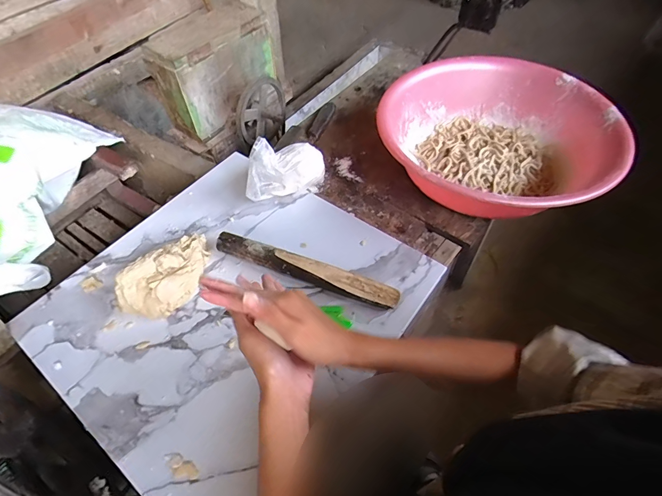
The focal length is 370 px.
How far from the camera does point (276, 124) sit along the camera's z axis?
1136mm

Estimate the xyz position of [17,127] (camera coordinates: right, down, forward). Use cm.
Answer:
(-77.3, -29.7, 92.1)

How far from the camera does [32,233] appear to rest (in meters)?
0.892

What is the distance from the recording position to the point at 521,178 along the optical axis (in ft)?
2.276

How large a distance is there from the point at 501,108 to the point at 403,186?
0.988 ft

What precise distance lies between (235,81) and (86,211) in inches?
25.26

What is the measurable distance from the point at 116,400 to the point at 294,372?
12.57 inches

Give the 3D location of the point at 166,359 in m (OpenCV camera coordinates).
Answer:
(-0.235, 0.160, 0.536)

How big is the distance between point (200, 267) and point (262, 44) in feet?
2.694

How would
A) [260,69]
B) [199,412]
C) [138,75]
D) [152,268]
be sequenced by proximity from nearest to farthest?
[199,412]
[152,268]
[260,69]
[138,75]

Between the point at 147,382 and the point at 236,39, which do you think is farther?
the point at 236,39

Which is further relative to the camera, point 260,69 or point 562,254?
point 562,254

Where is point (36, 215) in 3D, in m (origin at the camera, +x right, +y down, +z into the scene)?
(-0.707, -0.078, 0.896)

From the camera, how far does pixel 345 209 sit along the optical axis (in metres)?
0.695

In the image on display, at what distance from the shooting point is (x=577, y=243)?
1458mm

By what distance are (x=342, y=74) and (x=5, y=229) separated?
1794 mm

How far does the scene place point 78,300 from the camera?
595 mm

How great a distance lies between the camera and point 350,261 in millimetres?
626

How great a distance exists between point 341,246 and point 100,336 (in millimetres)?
396

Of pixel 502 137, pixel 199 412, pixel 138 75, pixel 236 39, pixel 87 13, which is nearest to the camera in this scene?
pixel 199 412

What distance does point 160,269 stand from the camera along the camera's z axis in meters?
0.556

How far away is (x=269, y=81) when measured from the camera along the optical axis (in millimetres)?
1086
